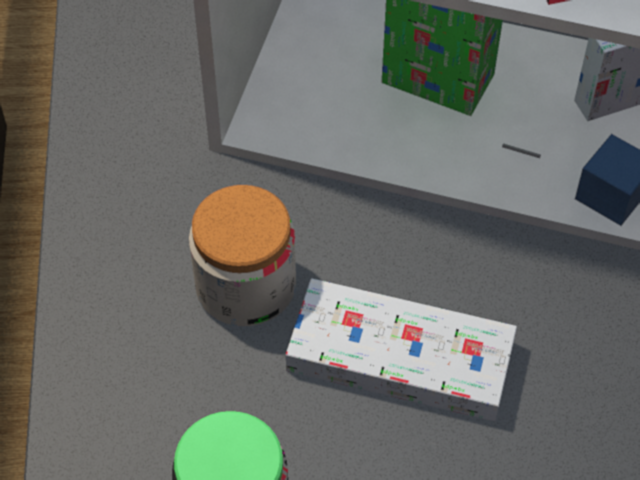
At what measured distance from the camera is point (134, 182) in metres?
1.281

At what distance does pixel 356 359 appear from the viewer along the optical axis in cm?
114.5

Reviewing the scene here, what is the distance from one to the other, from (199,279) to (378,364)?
0.164 m

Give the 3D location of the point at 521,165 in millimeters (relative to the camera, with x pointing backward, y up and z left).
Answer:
(-1276, 68, -183)

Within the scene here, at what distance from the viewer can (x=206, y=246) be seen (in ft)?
3.692

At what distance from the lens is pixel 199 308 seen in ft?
3.955

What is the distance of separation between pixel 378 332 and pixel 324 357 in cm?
5.0

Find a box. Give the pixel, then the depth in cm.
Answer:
[401, 349], 115.0 cm

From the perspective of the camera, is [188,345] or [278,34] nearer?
[188,345]

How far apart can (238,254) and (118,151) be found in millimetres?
236

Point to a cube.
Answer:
(611,180)

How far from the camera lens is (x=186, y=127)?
4.320ft

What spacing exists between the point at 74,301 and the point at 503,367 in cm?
37.0

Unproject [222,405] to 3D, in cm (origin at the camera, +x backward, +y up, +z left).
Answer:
(-115.3, -13.6, 8.0)

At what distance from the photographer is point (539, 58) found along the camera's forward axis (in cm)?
134.8

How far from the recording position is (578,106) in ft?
4.304

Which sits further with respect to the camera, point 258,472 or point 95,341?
point 95,341

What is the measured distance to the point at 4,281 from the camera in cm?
211.3

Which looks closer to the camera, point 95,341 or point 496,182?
point 95,341
